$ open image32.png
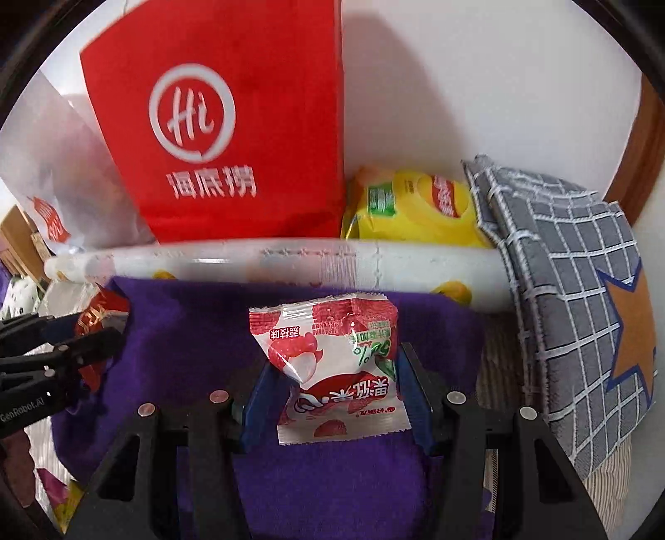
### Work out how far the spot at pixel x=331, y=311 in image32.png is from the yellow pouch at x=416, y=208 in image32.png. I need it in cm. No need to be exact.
17 cm.

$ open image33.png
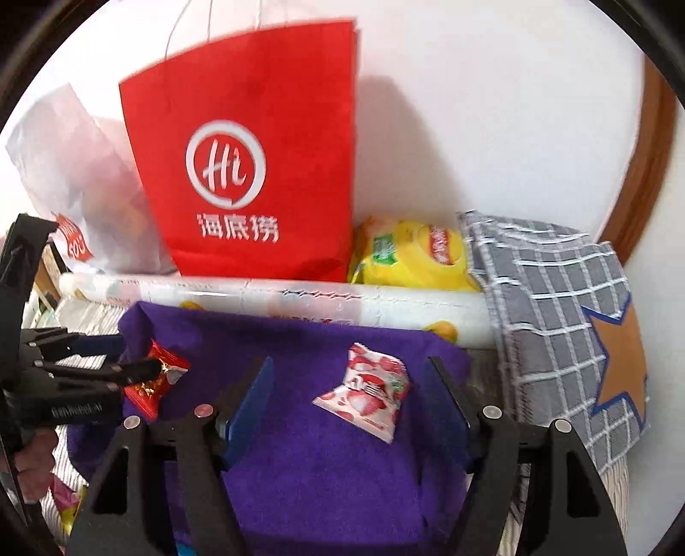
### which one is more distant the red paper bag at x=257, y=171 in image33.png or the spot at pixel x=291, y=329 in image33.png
The spot at pixel x=291, y=329 in image33.png.

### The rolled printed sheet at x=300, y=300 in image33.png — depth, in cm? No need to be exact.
23 cm.

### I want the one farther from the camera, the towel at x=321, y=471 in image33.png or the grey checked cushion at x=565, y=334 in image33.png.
The grey checked cushion.

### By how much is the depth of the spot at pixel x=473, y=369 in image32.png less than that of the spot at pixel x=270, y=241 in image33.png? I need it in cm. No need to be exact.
9 cm.

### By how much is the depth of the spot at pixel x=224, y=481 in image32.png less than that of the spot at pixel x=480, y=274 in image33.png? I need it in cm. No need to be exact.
23 cm.

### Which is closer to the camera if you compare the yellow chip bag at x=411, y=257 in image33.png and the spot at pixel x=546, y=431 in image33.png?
The spot at pixel x=546, y=431 in image33.png.

